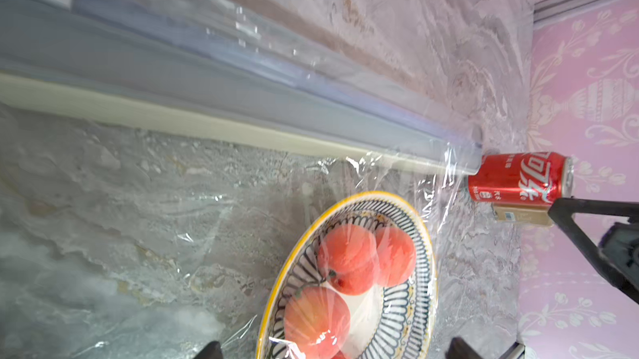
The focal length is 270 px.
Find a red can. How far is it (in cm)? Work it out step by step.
Location: (517, 178)
Edges: (520, 153), (520, 204)
Size in the image = 204 - 153 = 51 px
True size ~ 6.3 cm
Depth = focal length * true size / size in the image = 270 * 6.3 / 51 = 33.4 cm
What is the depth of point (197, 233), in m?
0.171
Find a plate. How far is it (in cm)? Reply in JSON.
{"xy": [392, 314], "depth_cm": 28.8}
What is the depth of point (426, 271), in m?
0.291
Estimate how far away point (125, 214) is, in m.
0.147
